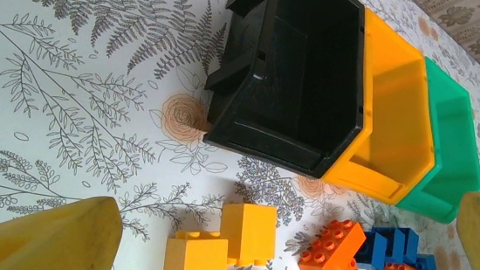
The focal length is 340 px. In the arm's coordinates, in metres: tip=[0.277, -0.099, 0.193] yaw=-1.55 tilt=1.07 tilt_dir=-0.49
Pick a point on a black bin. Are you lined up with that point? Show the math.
Black bin: at (301, 72)
Where the gripper would land if lowered straight down: (103, 226)
Gap right in the picture ≈ 0.173 m
Gap up in the picture ≈ 0.161 m
Picture right, in the arm's axes = (cos(yaw), sin(yaw)) = (cos(-1.55), sin(-1.55)) = (0.021, -1.000)
Picture up, in the arm's axes = (-sin(yaw), cos(yaw)) = (1.000, 0.021)
Move = gap right · picture right + gap up · picture up = 0.173 · (0.021, -1.000) + 0.161 · (1.000, 0.021) = (0.165, -0.170) m
New position = tip + move = (0.277, -0.099) + (0.165, -0.170) = (0.442, -0.269) m
Length of the move = √(0.165² + (-0.170)²) = 0.237 m
Lined up (within 0.02 m)? 0.237 ≥ 0.02, so no
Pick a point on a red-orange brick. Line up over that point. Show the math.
Red-orange brick: at (332, 252)
Where the gripper would land if lowered straight down: (103, 226)
Gap right in the picture ≈ 0.184 m
Gap up in the picture ≈ -0.020 m
Picture right, in the arm's axes = (cos(yaw), sin(yaw)) = (cos(-1.55), sin(-1.55)) = (0.021, -1.000)
Picture up, in the arm's axes = (-sin(yaw), cos(yaw)) = (1.000, 0.021)
Move = gap right · picture right + gap up · picture up = 0.184 · (0.021, -1.000) + (-0.020) · (1.000, 0.021) = (-0.016, -0.184) m
New position = tip + move = (0.277, -0.099) + (-0.016, -0.184) = (0.261, -0.283) m
Length of the move = √((-0.016)² + (-0.184)²) = 0.185 m
Lined up to begin with (within 0.02 m)? 0.185 ≥ 0.02, so no
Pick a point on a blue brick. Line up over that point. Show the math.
Blue brick: at (393, 246)
Where the gripper would land if lowered straight down: (103, 226)
Gap right in the picture ≈ 0.277 m
Gap up in the picture ≈ -0.018 m
Picture right, in the arm's axes = (cos(yaw), sin(yaw)) = (cos(-1.55), sin(-1.55)) = (0.021, -1.000)
Picture up, in the arm's axes = (-sin(yaw), cos(yaw)) = (1.000, 0.021)
Move = gap right · picture right + gap up · picture up = 0.277 · (0.021, -1.000) + (-0.018) · (1.000, 0.021) = (-0.012, -0.277) m
New position = tip + move = (0.277, -0.099) + (-0.012, -0.277) = (0.265, -0.376) m
Length of the move = √((-0.012)² + (-0.277)²) = 0.277 m
Lined up to begin with (within 0.02 m)? 0.277 ≥ 0.02, so no
